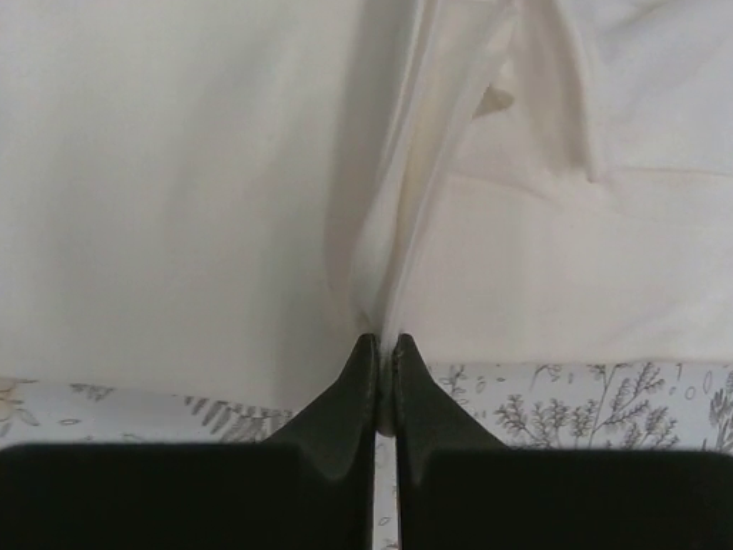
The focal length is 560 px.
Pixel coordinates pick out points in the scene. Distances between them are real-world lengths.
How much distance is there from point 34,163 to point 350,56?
10.3 centimetres

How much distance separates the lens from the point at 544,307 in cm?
23.0

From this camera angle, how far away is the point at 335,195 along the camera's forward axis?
19.3 cm

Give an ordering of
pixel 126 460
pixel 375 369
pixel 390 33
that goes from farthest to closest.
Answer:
1. pixel 390 33
2. pixel 375 369
3. pixel 126 460

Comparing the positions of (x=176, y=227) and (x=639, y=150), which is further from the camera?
(x=639, y=150)

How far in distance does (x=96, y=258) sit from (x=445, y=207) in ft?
0.40

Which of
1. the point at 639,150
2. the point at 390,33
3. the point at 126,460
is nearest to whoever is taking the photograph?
the point at 126,460

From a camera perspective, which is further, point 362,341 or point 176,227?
point 176,227

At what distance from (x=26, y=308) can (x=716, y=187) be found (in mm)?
268

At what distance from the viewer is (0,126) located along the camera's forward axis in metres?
0.17

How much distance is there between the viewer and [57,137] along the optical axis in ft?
0.57

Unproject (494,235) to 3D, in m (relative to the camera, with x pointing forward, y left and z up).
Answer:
(0.218, -0.050, 0.015)

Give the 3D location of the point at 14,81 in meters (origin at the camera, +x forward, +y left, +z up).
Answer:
(0.167, 0.103, 0.057)

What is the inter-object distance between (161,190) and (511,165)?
0.12 meters

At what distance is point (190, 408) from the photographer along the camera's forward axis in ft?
0.68

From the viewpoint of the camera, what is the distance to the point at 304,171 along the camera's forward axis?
19.1cm

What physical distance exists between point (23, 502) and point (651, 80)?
0.775ft

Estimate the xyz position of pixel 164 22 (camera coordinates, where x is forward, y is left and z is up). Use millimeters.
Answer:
(173, 62, 77)

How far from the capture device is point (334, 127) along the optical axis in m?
0.19

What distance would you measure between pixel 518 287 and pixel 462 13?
0.343ft

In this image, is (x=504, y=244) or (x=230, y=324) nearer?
(x=230, y=324)

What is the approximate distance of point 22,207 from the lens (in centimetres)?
17.4

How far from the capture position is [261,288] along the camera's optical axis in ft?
0.65
